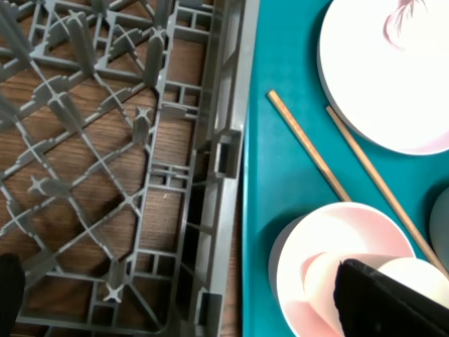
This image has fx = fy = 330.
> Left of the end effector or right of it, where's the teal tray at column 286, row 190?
Right
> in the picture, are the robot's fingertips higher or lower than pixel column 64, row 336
Higher
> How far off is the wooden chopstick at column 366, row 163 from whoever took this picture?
12.2 inches
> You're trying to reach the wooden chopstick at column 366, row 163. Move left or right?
Right
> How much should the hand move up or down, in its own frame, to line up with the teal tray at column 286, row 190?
Down by 3.5 inches
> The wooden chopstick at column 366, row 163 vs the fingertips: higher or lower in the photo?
Higher
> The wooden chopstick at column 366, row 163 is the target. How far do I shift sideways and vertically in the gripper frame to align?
Right by 7.0 inches; down by 2.8 inches
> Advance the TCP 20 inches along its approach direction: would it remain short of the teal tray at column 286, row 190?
No
